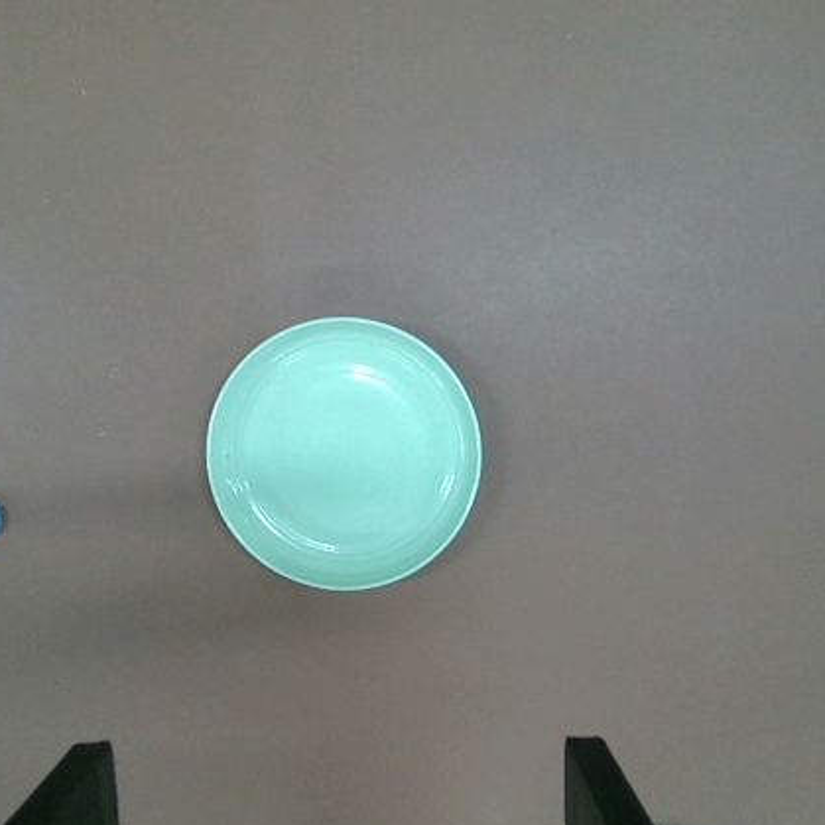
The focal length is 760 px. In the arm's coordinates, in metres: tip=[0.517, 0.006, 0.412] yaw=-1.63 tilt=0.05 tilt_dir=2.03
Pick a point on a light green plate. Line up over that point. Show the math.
Light green plate: at (343, 444)
Going straight down, the gripper lands at: (395, 478)
Gap right in the image: about -0.039 m
Gap up in the image: about 0.026 m
Image right, in the arm's axes = (cos(yaw), sin(yaw)) = (cos(-1.63), sin(-1.63)) = (-0.059, -0.998)
Image up, in the arm's axes = (-sin(yaw), cos(yaw)) = (0.998, -0.059)
Move = gap right * image right + gap up * image up = -0.039 * (-0.059, -0.998) + 0.026 * (0.998, -0.059) = (0.028, 0.037) m
Target = tip + move = (0.517, 0.006) + (0.028, 0.037) = (0.545, 0.043) m
Length of the move = sqrt(0.028^2 + 0.037^2) = 0.046 m
Lined up before moving (within 0.02 m)? 0.046 >= 0.02, so no
